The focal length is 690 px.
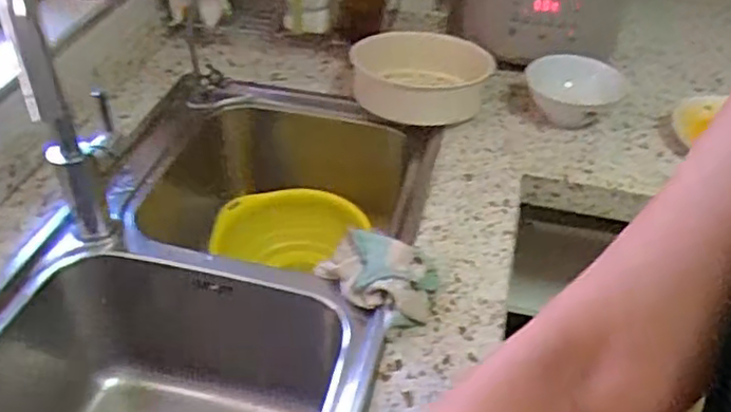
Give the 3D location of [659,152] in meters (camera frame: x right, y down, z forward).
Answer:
(0.387, -0.070, 0.908)

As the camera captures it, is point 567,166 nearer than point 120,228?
No

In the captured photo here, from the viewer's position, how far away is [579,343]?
0.324 meters

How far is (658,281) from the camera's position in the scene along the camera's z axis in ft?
0.967

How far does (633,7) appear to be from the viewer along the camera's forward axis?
3.638 ft

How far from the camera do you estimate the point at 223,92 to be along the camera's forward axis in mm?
959

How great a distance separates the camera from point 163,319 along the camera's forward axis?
77.8cm

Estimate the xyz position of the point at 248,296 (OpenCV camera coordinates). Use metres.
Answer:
(-0.125, 0.097, 0.741)

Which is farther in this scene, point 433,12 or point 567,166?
point 433,12

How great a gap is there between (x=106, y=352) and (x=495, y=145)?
54.7 centimetres

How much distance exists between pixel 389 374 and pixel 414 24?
629 mm

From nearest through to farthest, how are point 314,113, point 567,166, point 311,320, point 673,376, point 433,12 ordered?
point 673,376 < point 311,320 < point 567,166 < point 314,113 < point 433,12

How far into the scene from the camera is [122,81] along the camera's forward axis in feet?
3.065

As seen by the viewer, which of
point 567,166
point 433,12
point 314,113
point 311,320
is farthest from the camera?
point 433,12

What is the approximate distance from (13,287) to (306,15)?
57.3 centimetres

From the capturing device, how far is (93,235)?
2.479 feet

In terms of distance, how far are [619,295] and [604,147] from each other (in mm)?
655

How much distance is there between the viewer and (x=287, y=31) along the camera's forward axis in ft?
3.460

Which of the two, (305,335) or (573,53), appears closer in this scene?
(305,335)

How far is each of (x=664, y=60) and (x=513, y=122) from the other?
344 mm

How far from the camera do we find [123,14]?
3.062ft

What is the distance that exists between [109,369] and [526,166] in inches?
22.09

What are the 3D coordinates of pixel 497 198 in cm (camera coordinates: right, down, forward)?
(15.7, -0.9, 82.4)
